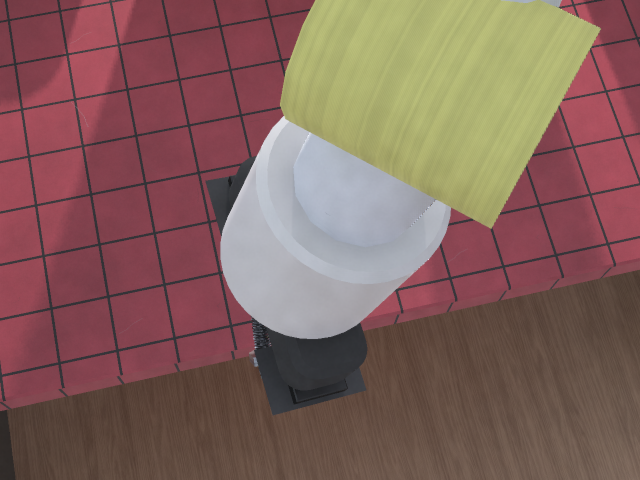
Measured in 3D, the distance from the point at (388, 123) to the point at (406, 479) is 119.8cm.
For the point at (478, 348) versus the point at (329, 72), closer to the camera is the point at (329, 72).
The point at (350, 129) is at a depth of 24.6cm.
